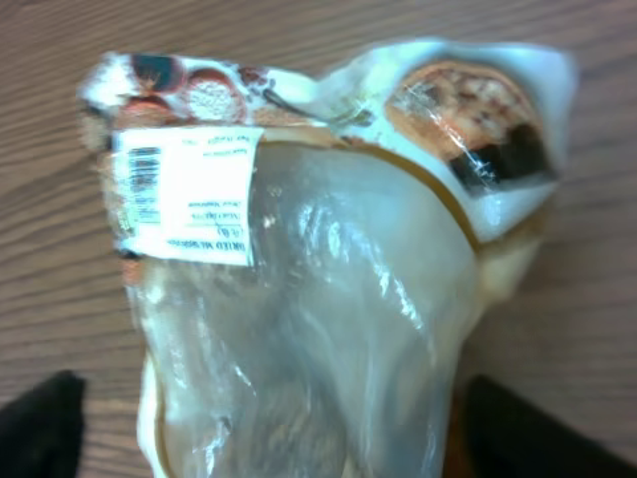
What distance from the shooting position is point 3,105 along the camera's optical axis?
0.692 ft

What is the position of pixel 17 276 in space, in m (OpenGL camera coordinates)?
(-0.157, -0.020, -0.212)

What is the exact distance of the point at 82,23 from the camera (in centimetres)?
19.5

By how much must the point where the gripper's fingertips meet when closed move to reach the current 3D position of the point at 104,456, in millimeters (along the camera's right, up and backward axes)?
(-96, -71, -105)

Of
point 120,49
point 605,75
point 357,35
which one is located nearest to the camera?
point 605,75

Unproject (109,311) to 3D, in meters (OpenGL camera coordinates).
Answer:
(-0.099, -0.034, -0.196)

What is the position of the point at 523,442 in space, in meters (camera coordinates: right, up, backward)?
(0.034, -0.034, -0.074)

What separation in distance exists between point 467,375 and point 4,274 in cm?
22.8

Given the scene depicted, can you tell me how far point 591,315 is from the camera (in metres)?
0.142

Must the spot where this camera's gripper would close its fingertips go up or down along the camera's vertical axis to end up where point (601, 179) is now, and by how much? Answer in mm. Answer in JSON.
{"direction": "up", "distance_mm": 53}

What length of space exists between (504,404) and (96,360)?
18.7cm

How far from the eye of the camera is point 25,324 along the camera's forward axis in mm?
211

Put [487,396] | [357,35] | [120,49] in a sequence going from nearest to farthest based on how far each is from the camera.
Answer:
[487,396]
[357,35]
[120,49]

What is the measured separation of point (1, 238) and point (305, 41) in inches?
7.33

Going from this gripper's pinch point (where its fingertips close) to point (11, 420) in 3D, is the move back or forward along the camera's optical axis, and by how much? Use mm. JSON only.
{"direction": "back", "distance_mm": 31}

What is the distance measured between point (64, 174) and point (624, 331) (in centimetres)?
23.5

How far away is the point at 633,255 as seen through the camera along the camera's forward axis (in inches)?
5.47

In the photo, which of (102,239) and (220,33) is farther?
(102,239)

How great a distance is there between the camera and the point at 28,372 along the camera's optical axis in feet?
0.695

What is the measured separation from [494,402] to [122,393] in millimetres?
173

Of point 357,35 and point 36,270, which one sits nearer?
point 357,35

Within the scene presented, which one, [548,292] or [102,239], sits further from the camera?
[102,239]

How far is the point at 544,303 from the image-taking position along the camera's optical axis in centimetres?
14.6

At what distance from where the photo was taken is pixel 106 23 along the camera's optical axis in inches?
7.52

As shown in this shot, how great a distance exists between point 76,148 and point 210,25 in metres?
0.088

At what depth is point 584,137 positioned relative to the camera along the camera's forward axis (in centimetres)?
14.1

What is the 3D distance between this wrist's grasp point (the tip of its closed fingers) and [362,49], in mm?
125
